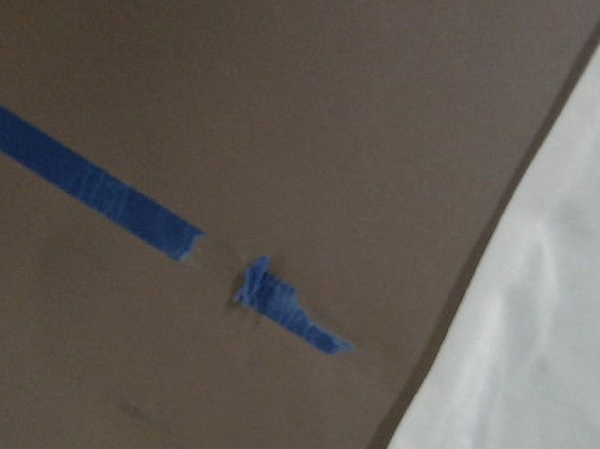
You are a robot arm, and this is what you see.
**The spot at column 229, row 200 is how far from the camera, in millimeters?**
Roughly 156 millimeters from the viewpoint.

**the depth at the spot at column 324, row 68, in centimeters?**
Maybe 15.5 centimeters.

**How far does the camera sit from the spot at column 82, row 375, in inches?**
6.2 inches from the camera.

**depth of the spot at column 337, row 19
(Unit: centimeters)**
Approximately 15.5 centimeters.

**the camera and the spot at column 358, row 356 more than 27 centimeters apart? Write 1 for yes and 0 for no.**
0

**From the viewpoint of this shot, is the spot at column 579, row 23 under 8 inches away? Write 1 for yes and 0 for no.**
1

